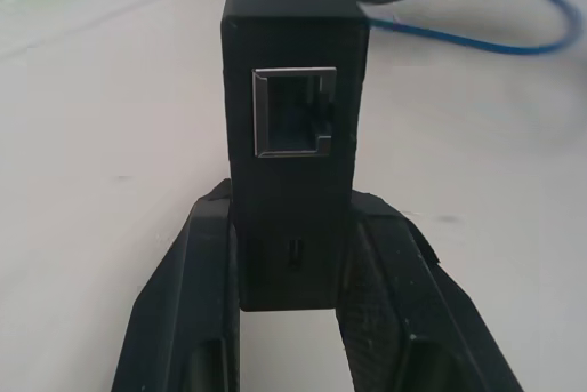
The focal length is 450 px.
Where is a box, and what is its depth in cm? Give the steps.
Location: (296, 111)
Edge pixels: (227, 133), (356, 133)
Apparent size = 356 - 227 = 129 px
True size ≈ 2.1 cm
Distance = focal length × true size / apparent size = 450 × 2.1 / 129 = 7.3 cm
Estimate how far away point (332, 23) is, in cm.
6.6
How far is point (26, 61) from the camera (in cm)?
24.5
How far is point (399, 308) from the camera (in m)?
0.062
